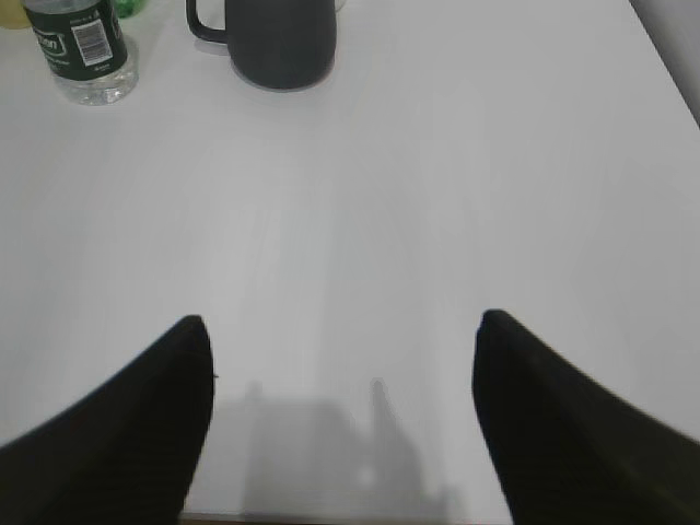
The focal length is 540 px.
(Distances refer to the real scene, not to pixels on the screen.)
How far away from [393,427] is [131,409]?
222 millimetres

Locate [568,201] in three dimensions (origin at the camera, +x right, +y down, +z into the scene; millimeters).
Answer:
(153, -29, 382)

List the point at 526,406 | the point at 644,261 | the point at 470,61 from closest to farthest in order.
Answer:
the point at 526,406, the point at 644,261, the point at 470,61

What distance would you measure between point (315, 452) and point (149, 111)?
0.283m

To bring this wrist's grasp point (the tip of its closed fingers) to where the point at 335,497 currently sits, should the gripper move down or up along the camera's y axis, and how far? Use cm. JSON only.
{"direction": "down", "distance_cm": 9.9}

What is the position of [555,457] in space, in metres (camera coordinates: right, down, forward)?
(0.030, 0.032, 0.081)

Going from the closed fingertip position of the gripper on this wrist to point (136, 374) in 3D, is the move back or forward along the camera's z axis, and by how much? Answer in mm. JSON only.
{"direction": "back", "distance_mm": 30}

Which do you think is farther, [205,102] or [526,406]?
[205,102]

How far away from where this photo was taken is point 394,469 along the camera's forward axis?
0.892 ft

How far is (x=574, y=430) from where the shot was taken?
0.075 metres

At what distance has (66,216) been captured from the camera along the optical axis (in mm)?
350

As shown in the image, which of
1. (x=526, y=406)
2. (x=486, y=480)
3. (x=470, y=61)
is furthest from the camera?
(x=470, y=61)

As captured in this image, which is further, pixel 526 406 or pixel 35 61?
pixel 35 61

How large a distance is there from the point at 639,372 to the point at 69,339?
323 mm

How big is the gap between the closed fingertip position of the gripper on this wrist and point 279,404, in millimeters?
181

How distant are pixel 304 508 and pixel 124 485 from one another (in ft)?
0.678

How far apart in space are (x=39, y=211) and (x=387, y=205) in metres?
0.228

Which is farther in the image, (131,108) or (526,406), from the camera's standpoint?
(131,108)

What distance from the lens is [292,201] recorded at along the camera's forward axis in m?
0.368

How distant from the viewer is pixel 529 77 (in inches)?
18.23

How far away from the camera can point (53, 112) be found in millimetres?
404

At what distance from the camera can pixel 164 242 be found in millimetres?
343

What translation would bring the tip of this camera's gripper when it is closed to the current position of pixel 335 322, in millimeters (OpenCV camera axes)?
(-9, 22, 196)

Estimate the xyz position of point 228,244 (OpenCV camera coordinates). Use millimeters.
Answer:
(-80, 1, 345)

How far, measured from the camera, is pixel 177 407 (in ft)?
0.320

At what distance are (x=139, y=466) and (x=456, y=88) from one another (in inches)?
16.49

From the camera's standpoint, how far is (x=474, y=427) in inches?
11.27
